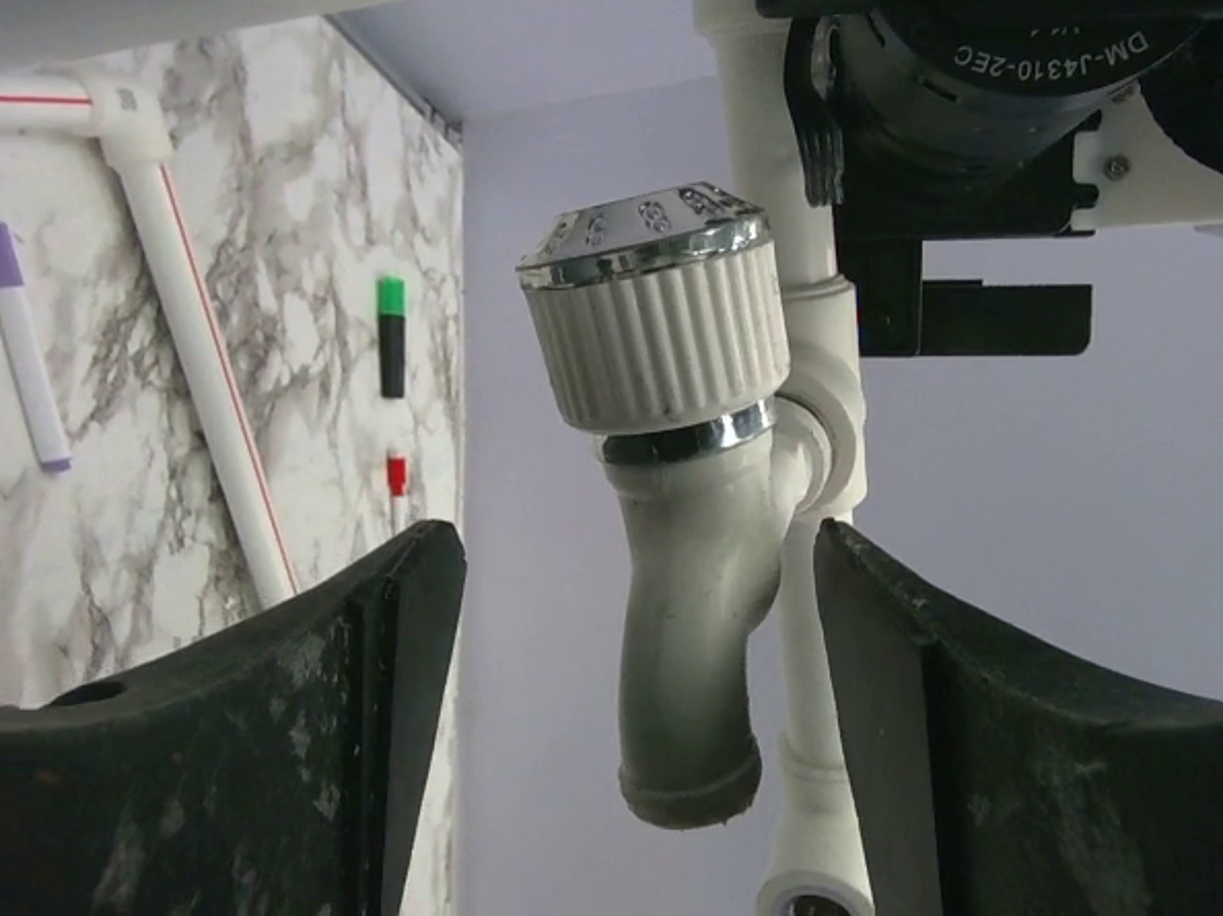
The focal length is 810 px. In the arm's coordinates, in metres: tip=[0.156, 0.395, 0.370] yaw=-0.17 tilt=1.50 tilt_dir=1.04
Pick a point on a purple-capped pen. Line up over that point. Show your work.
Purple-capped pen: pixel (48, 437)
Going straight down, the gripper lands: left of the picture
Gap right in the picture: about 0.154 m
Gap up in the picture: about 0.098 m
Picture right, in the arm's axes = (cos(yaw), sin(yaw)) = (cos(-0.17), sin(-0.17)) = (0.986, -0.169)
Picture up, in the arm's axes = (-sin(yaw), cos(yaw)) = (0.169, 0.986)
Move = gap right * picture right + gap up * picture up = 0.154 * (0.986, -0.169) + 0.098 * (0.169, 0.986) = (0.168, 0.071) m
New position = tip + move = (0.156, 0.395) + (0.168, 0.071) = (0.324, 0.466) m
Distance to move = sqrt(0.168^2 + 0.071^2) = 0.182 m
Lined up before the move (within 0.02 m)? 0.182 >= 0.02, so no
